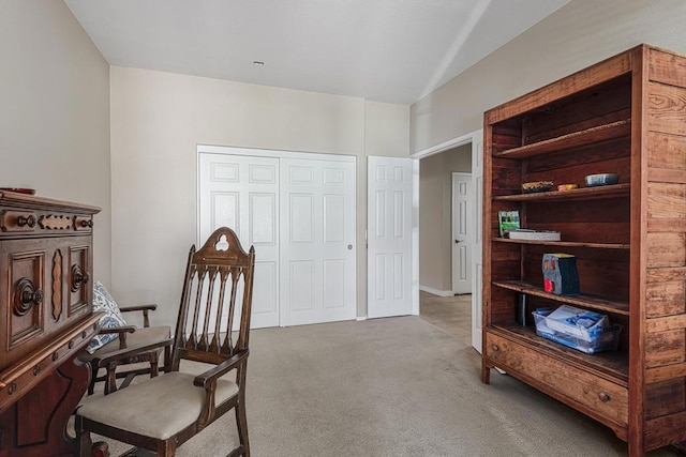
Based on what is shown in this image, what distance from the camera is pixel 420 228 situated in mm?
6148

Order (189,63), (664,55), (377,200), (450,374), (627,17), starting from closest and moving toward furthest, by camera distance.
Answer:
(664,55) < (627,17) < (450,374) < (189,63) < (377,200)

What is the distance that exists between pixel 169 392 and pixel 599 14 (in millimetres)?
3367

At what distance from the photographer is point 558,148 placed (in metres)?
2.47

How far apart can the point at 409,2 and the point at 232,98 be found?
2.28 m

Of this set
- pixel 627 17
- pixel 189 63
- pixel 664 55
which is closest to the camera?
pixel 664 55

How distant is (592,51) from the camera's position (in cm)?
239

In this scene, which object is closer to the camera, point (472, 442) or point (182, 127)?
point (472, 442)

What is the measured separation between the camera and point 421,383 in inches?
106

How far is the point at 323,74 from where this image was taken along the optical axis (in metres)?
3.78

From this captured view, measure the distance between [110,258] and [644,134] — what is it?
4.34m

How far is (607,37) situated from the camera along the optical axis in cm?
229

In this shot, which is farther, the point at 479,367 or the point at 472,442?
the point at 479,367

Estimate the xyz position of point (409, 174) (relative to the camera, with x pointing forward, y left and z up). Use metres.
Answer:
(4.73, -0.90, 0.72)

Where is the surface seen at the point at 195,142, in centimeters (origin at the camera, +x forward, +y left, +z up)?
(388, 162, 94)

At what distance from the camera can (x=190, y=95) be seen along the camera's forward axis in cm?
384

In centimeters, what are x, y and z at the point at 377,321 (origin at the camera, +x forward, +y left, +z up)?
(446, -44, -118)

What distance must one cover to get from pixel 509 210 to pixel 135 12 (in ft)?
10.8

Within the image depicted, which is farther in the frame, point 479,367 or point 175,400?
point 479,367

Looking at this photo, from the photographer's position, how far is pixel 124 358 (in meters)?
1.84

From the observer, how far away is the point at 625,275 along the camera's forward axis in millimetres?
2154

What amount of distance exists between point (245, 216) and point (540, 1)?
333 centimetres

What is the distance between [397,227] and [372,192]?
0.58 meters
